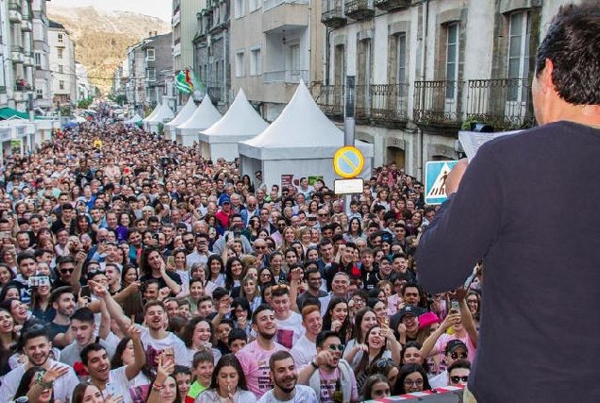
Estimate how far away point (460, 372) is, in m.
4.652
